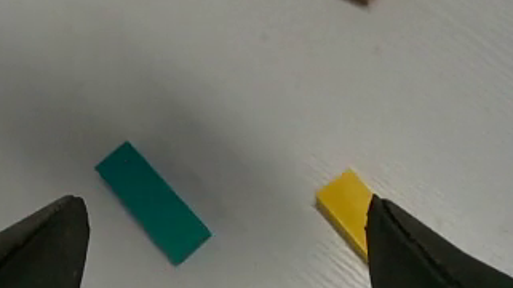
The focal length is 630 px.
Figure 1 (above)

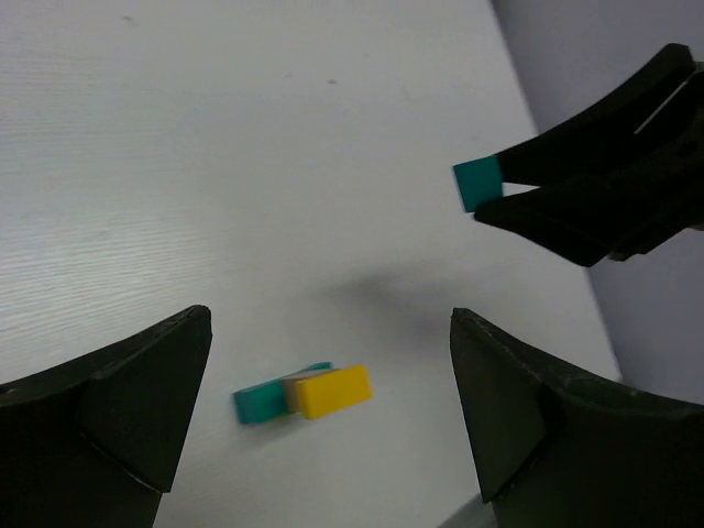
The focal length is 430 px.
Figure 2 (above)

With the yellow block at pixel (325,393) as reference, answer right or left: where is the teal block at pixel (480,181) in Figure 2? Right
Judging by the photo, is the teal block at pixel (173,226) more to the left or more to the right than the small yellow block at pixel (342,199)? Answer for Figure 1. Left
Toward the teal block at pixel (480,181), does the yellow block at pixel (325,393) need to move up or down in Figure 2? Up
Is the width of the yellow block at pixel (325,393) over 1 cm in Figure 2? Yep
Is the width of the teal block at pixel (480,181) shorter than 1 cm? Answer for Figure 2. Nope
